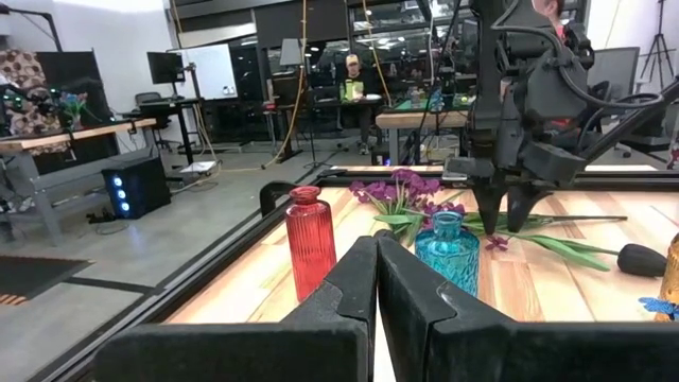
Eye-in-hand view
Trimming the picture from its right side, which would disappear sooner: the red vase @ column 308, row 213 or the blue vase @ column 447, row 245?
=> the blue vase
Which gripper side, left or right, should face the dark bud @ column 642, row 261 for a sideways push, as the camera sees it?
=> right
With 12 o'clock as straight ahead, which is closer to the direction of the dark bud for a viewer in front of the camera looking back at it: 3 o'clock or 9 o'clock?
=> 9 o'clock
If you packed items into a bag while scanning the picture left to right, would the blue vase @ column 447, row 245 go in after the red vase @ column 308, row 213?
=> yes
